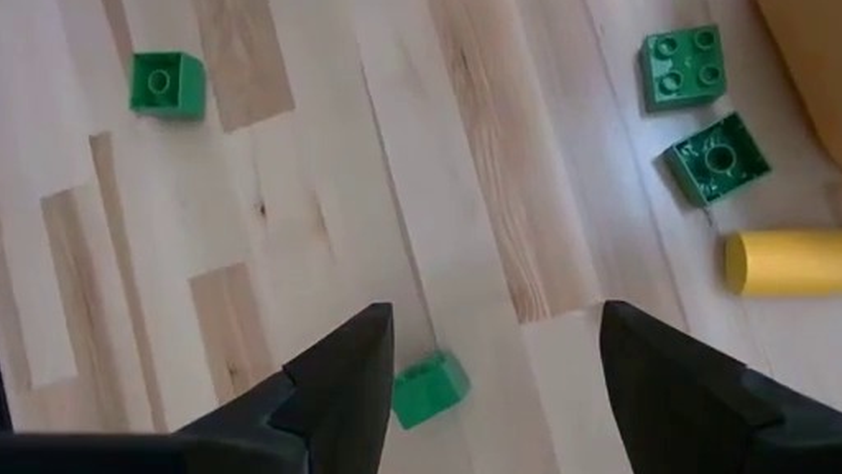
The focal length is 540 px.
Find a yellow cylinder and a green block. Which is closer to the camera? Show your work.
Yellow cylinder: pixel (813, 262), depth: about 22.5 cm
Green block: pixel (430, 390), depth: about 24.9 cm
Comparison: 22.5 < 24.9
Answer: yellow cylinder
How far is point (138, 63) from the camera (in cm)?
29.3
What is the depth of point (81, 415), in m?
0.317
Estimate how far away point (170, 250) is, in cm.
30.9
